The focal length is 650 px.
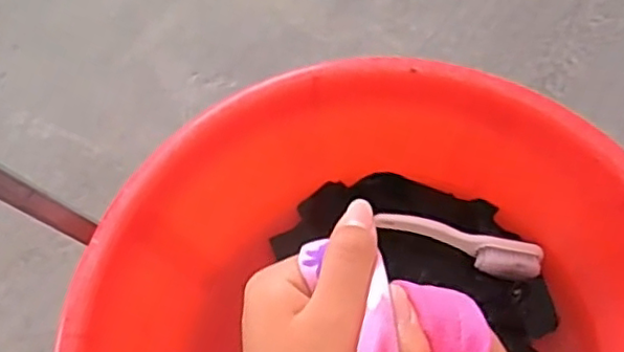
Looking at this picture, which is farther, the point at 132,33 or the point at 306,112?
the point at 132,33

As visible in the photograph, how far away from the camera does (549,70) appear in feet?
2.907

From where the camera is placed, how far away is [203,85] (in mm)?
884

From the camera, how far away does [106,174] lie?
2.749 feet

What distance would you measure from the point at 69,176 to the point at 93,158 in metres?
0.037

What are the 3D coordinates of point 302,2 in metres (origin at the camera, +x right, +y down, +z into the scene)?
(-0.014, -0.250, 0.941)

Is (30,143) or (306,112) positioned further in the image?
(30,143)

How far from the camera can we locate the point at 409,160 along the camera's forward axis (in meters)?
0.753

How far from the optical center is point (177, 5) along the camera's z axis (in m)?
0.939

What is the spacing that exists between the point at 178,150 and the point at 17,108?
36.6 cm

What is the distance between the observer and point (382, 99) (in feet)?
2.244

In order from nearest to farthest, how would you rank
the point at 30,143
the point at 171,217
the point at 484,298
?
1. the point at 171,217
2. the point at 484,298
3. the point at 30,143

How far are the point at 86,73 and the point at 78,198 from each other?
18.2 centimetres

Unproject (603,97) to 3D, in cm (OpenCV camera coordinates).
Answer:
(38.5, -10.3, 86.2)

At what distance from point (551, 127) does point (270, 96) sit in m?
0.279

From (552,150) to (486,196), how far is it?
0.127 m

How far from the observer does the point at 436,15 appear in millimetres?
917

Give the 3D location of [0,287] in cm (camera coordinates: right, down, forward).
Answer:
(-37.7, 13.5, 79.1)

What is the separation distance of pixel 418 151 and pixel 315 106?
0.459 ft

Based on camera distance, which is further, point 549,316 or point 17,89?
point 17,89

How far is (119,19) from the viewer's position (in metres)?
0.924

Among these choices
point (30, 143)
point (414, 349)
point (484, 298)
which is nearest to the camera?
point (414, 349)

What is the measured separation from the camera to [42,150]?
837 mm
